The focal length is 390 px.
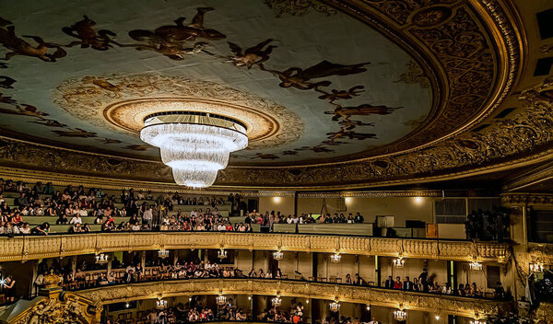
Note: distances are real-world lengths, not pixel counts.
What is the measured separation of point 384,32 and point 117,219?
2124cm

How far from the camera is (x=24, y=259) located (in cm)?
1730

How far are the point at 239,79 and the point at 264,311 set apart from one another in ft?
71.9

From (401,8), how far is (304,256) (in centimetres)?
2442

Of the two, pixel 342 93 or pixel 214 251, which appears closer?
pixel 342 93

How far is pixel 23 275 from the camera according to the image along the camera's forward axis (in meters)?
20.8

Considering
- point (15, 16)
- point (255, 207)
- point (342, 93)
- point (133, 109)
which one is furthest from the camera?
point (255, 207)

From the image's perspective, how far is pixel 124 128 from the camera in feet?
51.8

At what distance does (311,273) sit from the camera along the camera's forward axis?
28.4 metres

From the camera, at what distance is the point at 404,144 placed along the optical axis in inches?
684

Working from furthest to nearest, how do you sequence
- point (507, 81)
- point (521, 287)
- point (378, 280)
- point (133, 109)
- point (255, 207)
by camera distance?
point (255, 207) → point (378, 280) → point (521, 287) → point (133, 109) → point (507, 81)

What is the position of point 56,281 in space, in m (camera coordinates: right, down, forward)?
(-9.40, 5.11, 16.69)

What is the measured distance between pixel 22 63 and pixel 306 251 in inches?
802

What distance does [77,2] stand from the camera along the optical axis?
6.59 m

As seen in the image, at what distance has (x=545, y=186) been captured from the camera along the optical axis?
17.7 m

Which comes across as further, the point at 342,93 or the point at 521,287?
the point at 521,287

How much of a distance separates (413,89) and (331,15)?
4.65m

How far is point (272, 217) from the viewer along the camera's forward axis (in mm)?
28562

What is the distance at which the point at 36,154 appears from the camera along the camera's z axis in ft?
65.7

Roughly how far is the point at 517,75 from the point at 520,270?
50.2ft

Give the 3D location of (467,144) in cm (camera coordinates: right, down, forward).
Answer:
(771, -72, 1572)

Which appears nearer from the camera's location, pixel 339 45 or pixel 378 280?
pixel 339 45

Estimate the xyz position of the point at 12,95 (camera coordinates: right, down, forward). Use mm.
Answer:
(-8106, -2051, 11977)
